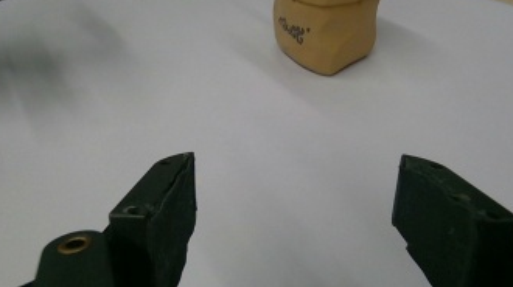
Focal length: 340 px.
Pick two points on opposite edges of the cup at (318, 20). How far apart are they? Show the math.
Actual span ≈ 7.8 cm
Edges: (274, 20), (375, 20)
Span in the image = 375 − 274 = 101 px
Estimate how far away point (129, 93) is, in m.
0.288
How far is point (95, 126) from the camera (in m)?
0.267
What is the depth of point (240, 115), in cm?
25.2
